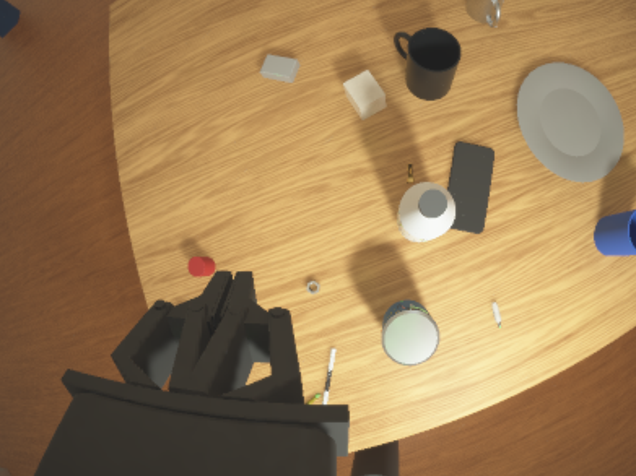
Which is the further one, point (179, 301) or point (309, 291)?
point (179, 301)

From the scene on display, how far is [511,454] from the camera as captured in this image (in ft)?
3.465

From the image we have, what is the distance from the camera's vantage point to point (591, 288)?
47.5cm

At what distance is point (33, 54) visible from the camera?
1681 mm

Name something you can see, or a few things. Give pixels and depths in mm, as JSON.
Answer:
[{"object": "bottle", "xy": [430, 208], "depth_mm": 358}, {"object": "can", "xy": [409, 333], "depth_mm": 428}, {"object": "phone", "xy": [470, 186], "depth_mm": 517}, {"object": "mug", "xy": [431, 56], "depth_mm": 526}, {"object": "block", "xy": [365, 95], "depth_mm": 514}, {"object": "pencil", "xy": [329, 376], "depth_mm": 547}]

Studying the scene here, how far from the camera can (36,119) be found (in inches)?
62.91

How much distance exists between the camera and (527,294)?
49.9 cm

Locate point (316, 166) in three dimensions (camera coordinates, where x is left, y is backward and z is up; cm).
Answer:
(0.3, -57.4, 11.5)

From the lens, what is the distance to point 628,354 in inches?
38.53

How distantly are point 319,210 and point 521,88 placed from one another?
15.71 inches

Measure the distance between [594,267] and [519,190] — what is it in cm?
19.1

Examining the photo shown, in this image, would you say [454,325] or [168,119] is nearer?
[454,325]

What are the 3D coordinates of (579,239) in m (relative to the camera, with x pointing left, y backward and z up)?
(-0.427, -0.483, -0.015)

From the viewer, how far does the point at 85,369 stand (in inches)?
56.01

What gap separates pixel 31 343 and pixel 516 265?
2.224 meters

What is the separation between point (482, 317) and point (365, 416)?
0.805 ft

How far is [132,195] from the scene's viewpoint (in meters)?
0.644
